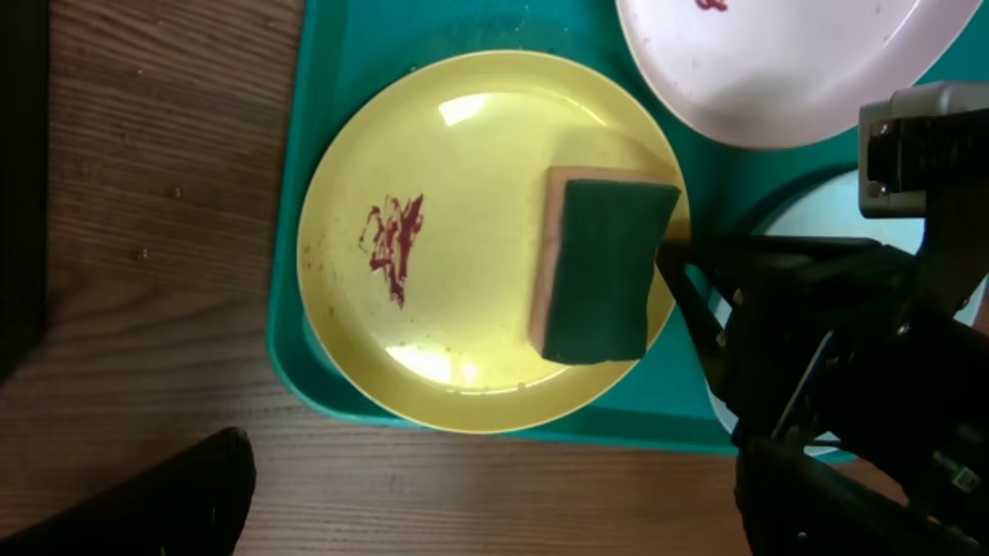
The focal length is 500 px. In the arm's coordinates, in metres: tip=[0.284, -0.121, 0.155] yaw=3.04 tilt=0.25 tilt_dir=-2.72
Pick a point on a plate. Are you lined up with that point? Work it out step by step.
Plate: pixel (421, 226)
Where the gripper would land: (422, 242)
Gap right in the picture ≈ 0.000 m
Gap up in the picture ≈ 0.008 m
Picture right, in the arm's axes = (cos(yaw), sin(yaw)) = (cos(3.04), sin(3.04)) = (-0.995, 0.101)
Picture up, in the arm's axes = (-sin(yaw), cos(yaw)) = (-0.101, -0.995)
Move = gap right × picture right + gap up × picture up = 0.000 × (-0.995, 0.101) + 0.008 × (-0.101, -0.995) = (-0.001, -0.008) m
Target = tip + move = (0.284, -0.121) + (-0.001, -0.008) = (0.283, -0.129) m
Distance to move = √((-0.001)² + (-0.008)²) = 0.008 m
Lined up (within 0.02 m)? 0.008 < 0.02, so yes
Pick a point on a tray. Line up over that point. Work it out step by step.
Tray: pixel (373, 39)
Where the gripper would land: (422, 242)
Gap right in the picture ≈ -0.017 m
Gap up in the picture ≈ 0.090 m
Picture right, in the arm's axes = (cos(yaw), sin(yaw)) = (cos(3.04), sin(3.04)) = (-0.995, 0.101)
Picture up, in the arm's axes = (-sin(yaw), cos(yaw)) = (-0.101, -0.995)
Move = gap right × picture right + gap up × picture up = -0.017 × (-0.995, 0.101) + 0.090 × (-0.101, -0.995) = (0.008, -0.091) m
Target = tip + move = (0.284, -0.121) + (0.008, -0.091) = (0.292, -0.212) m
Distance to move = √(0.008² + (-0.091)²) = 0.091 m
Lined up before the move (within 0.02 m)? 0.091 ≥ 0.02, so no
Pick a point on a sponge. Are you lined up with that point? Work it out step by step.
Sponge: pixel (609, 206)
Where the gripper would land: (422, 242)
Gap right in the picture ≈ 0.081 m
Gap up in the picture ≈ 0.021 m
Picture right, in the arm's axes = (cos(yaw), sin(yaw)) = (cos(3.04), sin(3.04)) = (-0.995, 0.101)
Picture up, in the arm's axes = (-sin(yaw), cos(yaw)) = (-0.101, -0.995)
Move = gap right × picture right + gap up × picture up = 0.081 × (-0.995, 0.101) + 0.021 × (-0.101, -0.995) = (-0.083, -0.013) m
Target = tip + move = (0.284, -0.121) + (-0.083, -0.013) = (0.201, -0.134) m
Distance to move = √((-0.083)² + (-0.013)²) = 0.084 m
Lined up (within 0.02 m)? 0.084 ≥ 0.02, so no
